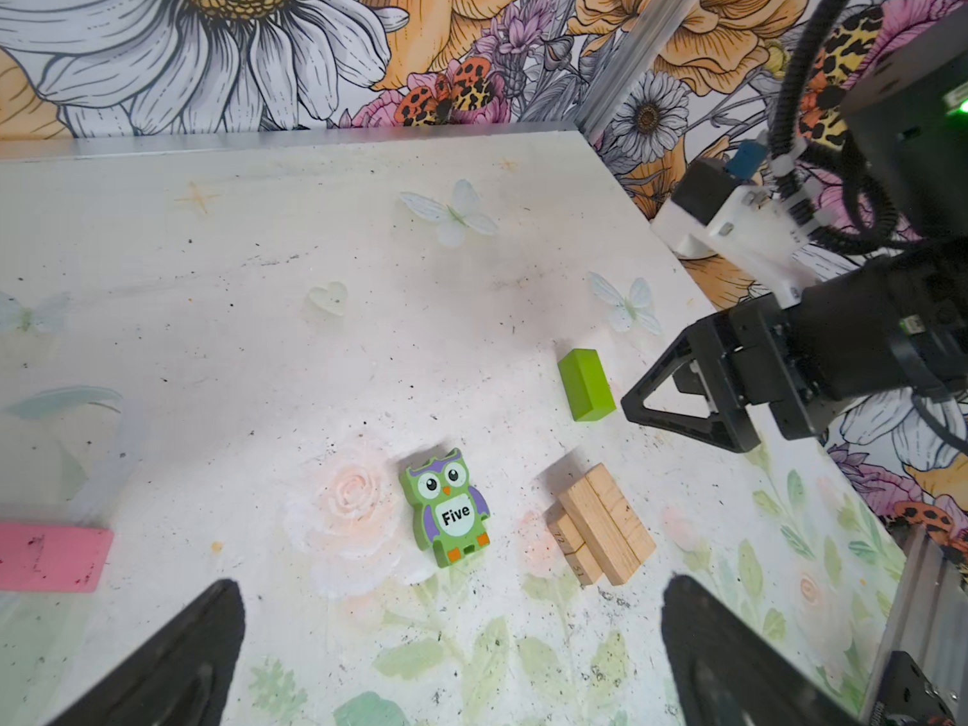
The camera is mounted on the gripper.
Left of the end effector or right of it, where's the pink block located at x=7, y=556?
left
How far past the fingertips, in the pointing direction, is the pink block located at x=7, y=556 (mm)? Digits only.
95
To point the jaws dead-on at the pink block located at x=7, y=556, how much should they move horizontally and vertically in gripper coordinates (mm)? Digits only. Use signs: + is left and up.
(224, -94)
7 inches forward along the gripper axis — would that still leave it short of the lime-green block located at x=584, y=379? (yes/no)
yes
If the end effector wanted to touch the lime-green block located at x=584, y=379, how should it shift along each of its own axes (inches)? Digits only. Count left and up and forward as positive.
(-5.0, -4.5, 11.6)
